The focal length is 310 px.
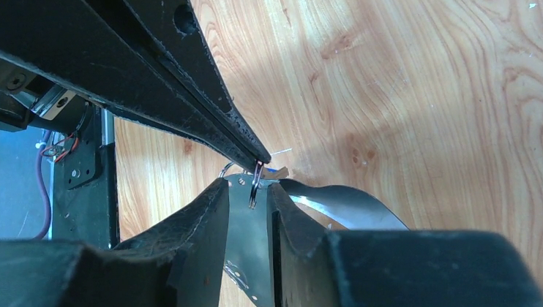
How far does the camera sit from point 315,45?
260 mm

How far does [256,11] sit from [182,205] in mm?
200

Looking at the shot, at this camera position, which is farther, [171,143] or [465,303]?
[171,143]

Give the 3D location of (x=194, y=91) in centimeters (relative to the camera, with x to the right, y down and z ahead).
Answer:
(-2.7, -2.2, 10.8)

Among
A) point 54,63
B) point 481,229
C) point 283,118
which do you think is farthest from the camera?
point 283,118

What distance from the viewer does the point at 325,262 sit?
34 millimetres

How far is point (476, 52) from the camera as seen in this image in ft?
0.657

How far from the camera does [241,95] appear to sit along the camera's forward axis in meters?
0.289

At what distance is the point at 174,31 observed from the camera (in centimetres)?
9.3

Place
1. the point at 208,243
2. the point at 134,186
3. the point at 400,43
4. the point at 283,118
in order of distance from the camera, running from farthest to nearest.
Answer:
1. the point at 134,186
2. the point at 283,118
3. the point at 400,43
4. the point at 208,243

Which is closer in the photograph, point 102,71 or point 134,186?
point 102,71

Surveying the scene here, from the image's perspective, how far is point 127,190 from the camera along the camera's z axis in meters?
0.347

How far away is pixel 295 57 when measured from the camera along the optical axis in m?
0.267

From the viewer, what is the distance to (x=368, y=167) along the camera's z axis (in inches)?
8.71

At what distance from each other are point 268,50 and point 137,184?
20.2 centimetres

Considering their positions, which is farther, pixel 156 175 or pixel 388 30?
pixel 156 175

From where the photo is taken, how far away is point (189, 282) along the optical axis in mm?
73

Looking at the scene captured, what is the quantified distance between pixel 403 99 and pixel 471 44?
5.2 cm

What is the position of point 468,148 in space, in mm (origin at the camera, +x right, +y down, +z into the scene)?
(119, -3, 193)

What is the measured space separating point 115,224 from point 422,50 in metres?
0.351

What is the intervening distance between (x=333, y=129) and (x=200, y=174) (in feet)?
0.436

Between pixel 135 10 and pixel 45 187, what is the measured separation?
0.464 meters

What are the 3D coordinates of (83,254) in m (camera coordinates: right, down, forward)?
(-0.022, 0.012, 0.036)
